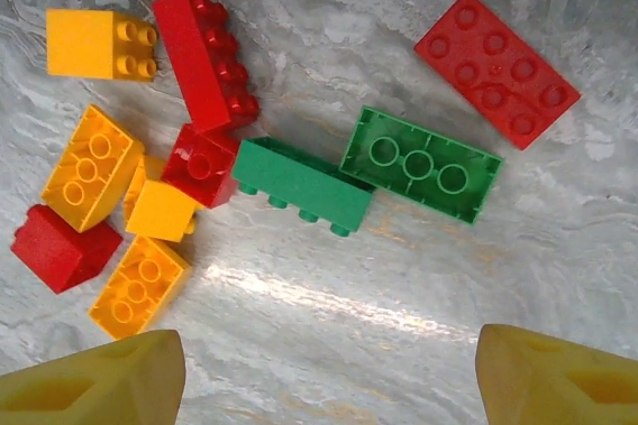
Want the yellow lego located at x=91, y=43 farther from the image centre? Push it from which side, left or right?
A) right B) left
Answer: A
Would a block dropped immediately to the image-left of the green brick located at x=395, y=155 crowd the space between the green brick located at x=395, y=155 and the yellow lego located at x=91, y=43?
A) yes B) no
Answer: A
